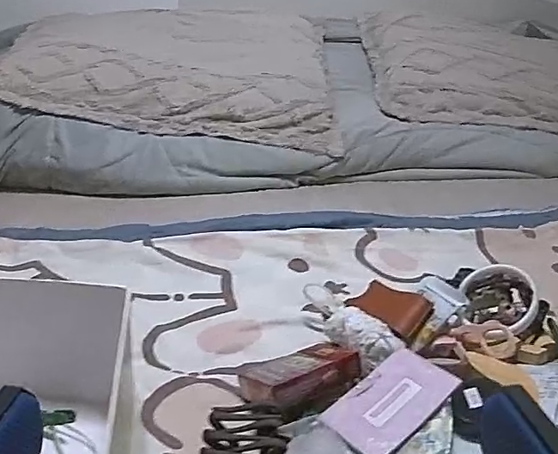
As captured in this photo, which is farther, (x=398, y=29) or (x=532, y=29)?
(x=532, y=29)

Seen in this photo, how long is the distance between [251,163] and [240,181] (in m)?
0.038

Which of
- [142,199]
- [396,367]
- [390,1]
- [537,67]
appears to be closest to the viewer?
[396,367]

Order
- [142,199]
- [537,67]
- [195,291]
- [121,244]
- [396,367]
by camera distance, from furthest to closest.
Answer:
1. [537,67]
2. [142,199]
3. [121,244]
4. [195,291]
5. [396,367]

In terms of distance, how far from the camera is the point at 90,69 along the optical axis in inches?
35.82

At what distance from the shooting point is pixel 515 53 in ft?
3.751

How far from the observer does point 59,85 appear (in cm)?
87.7

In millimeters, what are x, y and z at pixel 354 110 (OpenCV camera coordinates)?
(154, -238, 1057)

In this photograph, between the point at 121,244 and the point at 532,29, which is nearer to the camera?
the point at 121,244

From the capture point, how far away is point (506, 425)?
98 millimetres

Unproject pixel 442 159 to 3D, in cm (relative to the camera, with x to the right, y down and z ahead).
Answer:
(32.9, -13.6, 102.4)

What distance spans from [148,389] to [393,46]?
964 millimetres

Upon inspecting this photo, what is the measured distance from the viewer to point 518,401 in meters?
0.099

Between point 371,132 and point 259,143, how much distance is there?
22.5 cm

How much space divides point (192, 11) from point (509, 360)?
3.502ft

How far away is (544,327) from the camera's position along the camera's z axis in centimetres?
46.6

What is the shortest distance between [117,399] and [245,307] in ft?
0.979

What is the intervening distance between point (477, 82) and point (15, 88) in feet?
3.059

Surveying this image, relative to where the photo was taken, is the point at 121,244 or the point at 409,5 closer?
the point at 121,244

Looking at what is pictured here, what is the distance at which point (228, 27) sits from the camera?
112.4 cm

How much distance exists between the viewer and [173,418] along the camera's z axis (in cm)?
40.7

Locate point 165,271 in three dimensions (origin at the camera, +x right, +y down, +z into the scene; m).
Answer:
(-0.134, 0.052, 0.611)

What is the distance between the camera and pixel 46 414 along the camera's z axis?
0.385 m
